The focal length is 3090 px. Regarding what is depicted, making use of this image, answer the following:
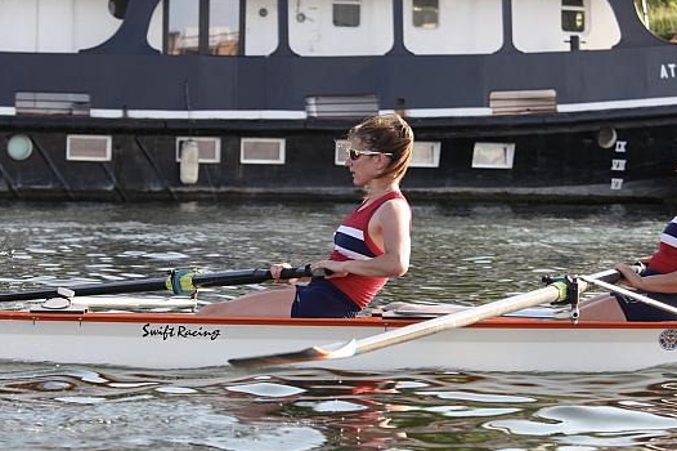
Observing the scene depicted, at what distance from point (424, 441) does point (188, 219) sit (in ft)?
74.2

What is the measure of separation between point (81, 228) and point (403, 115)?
7.85 m

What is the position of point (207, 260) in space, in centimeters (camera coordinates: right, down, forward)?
(-124, 34, 2934)

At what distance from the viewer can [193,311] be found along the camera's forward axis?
66.0ft

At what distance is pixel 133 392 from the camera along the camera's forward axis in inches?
651

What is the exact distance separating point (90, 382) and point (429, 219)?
21.0 m

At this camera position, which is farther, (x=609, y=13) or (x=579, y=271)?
(x=609, y=13)

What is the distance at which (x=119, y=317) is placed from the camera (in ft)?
57.7

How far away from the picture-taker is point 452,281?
2676 centimetres

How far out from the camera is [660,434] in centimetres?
1508

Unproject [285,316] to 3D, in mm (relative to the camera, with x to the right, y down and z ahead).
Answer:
(-306, 520, 17706)

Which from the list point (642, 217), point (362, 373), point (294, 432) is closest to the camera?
point (294, 432)

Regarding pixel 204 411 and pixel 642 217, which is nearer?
pixel 204 411

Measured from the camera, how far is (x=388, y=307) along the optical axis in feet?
57.8

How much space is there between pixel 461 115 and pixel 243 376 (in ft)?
78.4

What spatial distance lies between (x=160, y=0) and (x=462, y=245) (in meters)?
10.4

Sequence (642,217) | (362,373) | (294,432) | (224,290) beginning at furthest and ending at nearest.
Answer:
(642,217), (224,290), (362,373), (294,432)

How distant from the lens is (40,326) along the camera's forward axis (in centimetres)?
1771

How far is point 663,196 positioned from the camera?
42.0 metres

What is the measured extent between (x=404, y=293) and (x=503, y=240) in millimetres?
8253

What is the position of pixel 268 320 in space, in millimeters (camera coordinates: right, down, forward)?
(-394, 531, 17333)

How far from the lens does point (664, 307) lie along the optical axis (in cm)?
1746

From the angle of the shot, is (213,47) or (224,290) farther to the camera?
(213,47)
